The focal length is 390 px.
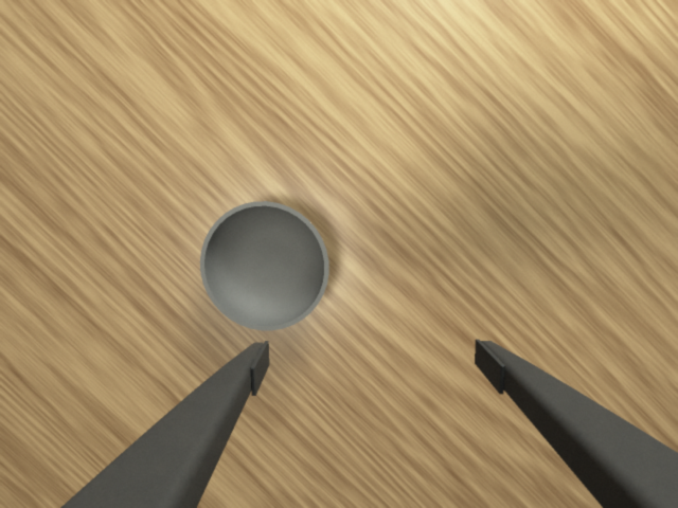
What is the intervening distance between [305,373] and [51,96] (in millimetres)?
269

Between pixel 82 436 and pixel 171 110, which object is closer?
pixel 171 110

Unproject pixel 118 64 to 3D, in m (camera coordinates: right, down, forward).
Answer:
(-0.153, -0.132, 0.271)

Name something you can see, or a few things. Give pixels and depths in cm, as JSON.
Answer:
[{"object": "bowl", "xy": [264, 266], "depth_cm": 27.7}]

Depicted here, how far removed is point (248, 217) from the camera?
0.867ft

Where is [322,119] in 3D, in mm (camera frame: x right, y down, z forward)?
(-11, -92, 266)

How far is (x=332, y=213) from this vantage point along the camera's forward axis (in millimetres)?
273

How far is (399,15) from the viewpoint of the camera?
254mm

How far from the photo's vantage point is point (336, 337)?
0.28 meters

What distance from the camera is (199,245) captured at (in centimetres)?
28.3

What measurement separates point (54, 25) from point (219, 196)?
163 mm

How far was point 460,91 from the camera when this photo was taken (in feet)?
0.84

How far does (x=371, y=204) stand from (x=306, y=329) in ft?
0.33

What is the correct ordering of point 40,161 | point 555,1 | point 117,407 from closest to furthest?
1. point 555,1
2. point 40,161
3. point 117,407

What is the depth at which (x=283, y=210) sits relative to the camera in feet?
0.82

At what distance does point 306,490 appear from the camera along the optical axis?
11.89 inches

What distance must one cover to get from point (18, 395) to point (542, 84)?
45.0cm

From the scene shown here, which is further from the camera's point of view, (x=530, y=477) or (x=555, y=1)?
(x=530, y=477)
